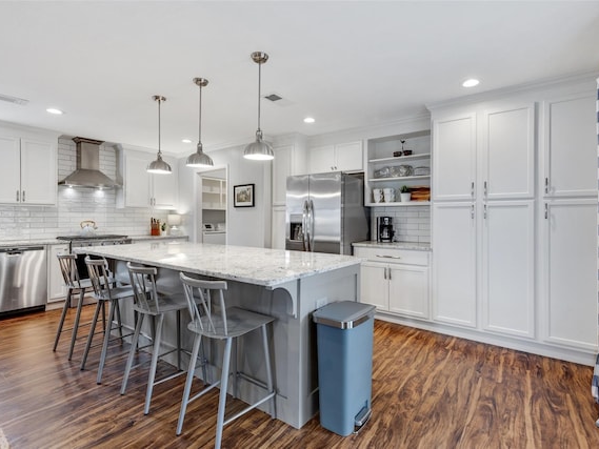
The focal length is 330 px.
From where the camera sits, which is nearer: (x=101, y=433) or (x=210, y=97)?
(x=101, y=433)

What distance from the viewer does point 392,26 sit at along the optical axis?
2177 millimetres

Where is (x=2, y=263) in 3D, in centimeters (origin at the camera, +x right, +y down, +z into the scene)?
(-364, 48, 420)

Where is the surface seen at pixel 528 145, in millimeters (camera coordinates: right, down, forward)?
(2104, -724, 3016)

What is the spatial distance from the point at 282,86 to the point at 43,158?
376cm

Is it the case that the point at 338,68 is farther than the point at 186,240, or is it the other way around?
the point at 186,240

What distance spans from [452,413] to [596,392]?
1.03 metres

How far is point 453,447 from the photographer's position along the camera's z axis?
1.82m

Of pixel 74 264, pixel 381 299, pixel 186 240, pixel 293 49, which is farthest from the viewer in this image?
pixel 186 240

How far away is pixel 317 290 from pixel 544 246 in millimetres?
2231

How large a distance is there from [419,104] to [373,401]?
293 cm

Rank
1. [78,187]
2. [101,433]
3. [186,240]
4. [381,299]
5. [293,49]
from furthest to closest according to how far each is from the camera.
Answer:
[186,240] > [78,187] > [381,299] > [293,49] > [101,433]

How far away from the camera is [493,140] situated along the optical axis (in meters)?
3.20

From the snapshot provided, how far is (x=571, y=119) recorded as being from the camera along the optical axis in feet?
9.30

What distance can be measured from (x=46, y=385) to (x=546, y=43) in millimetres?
4421

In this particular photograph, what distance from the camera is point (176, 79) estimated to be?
3.00 m

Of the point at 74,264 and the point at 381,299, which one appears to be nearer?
the point at 74,264

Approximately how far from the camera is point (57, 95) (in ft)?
11.2

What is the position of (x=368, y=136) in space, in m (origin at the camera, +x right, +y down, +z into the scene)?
(0.90, -1.15, 4.31)

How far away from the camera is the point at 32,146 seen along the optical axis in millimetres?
4613

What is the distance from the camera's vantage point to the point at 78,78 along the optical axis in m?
3.00

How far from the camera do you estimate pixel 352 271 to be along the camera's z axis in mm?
2503

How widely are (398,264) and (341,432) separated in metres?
2.20
